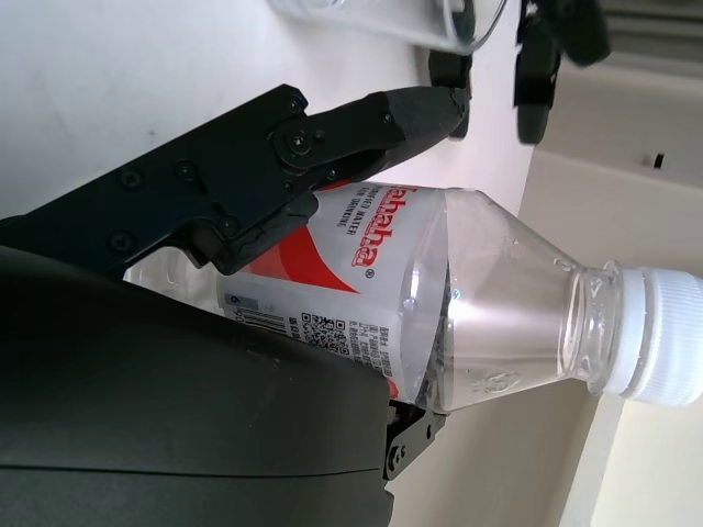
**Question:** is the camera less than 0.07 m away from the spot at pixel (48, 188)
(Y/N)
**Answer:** N

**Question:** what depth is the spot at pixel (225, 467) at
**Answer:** 0.062 m

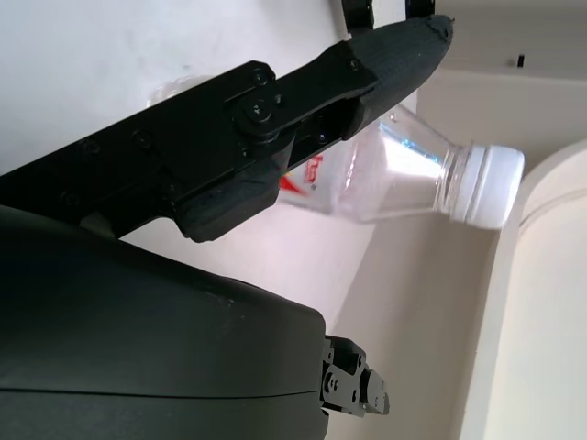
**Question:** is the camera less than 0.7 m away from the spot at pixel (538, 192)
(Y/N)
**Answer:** N

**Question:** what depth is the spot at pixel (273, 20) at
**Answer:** 0.262 m

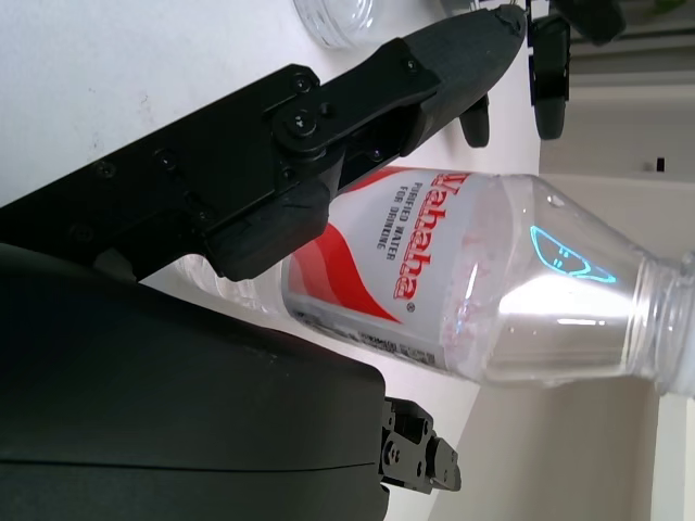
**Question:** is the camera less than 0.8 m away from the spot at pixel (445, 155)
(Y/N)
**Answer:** Y

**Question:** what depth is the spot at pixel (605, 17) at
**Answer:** 0.198 m

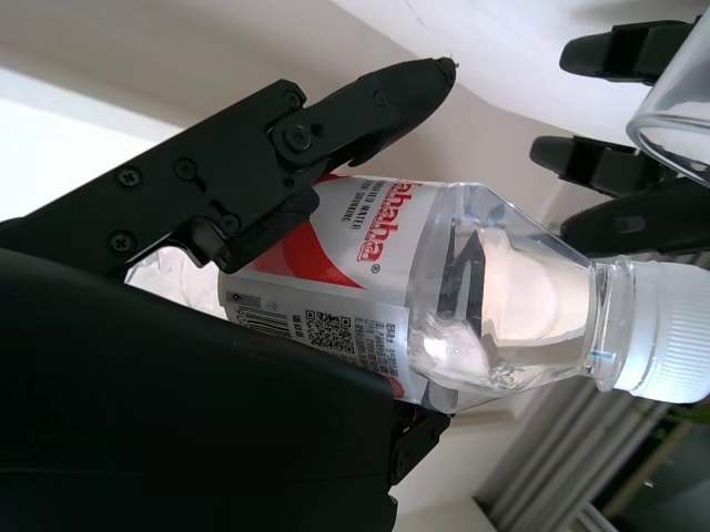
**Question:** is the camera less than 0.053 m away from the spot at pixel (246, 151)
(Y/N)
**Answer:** N

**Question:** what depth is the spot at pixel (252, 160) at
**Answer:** 0.080 m

